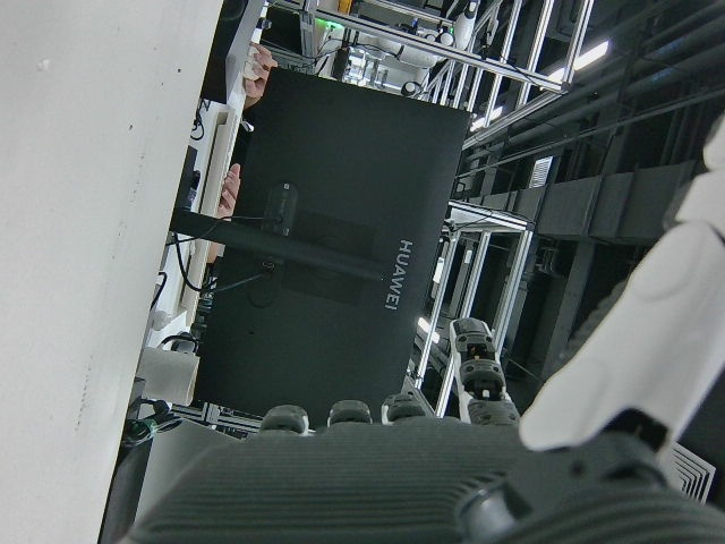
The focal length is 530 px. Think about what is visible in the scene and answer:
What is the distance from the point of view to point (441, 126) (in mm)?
780

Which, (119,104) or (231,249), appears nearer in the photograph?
(119,104)

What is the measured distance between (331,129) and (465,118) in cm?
20.0

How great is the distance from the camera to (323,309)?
78.0 cm

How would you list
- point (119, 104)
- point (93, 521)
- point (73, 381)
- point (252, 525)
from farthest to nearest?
point (93, 521)
point (73, 381)
point (119, 104)
point (252, 525)

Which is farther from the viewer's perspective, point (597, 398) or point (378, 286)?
point (378, 286)

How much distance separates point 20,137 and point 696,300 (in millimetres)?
292

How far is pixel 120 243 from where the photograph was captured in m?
0.423

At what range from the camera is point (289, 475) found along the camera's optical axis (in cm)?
8.8

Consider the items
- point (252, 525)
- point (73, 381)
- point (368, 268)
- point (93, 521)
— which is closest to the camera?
point (252, 525)

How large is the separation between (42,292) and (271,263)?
462 millimetres

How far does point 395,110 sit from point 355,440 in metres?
0.741

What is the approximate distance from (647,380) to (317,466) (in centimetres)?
5.5

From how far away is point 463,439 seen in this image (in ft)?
0.311

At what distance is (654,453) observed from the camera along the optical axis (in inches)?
3.16

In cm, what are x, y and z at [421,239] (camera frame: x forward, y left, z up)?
(77.8, -8.6, 5.4)

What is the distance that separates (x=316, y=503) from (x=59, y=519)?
46.2 centimetres

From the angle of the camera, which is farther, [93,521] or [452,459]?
[93,521]

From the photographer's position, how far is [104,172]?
0.361 metres

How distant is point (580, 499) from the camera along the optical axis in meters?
0.076

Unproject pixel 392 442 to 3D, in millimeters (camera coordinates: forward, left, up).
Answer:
(94, -5, -30)

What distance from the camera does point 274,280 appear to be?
30.58 inches

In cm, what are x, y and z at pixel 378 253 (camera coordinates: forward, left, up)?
(77.8, -2.2, 3.3)
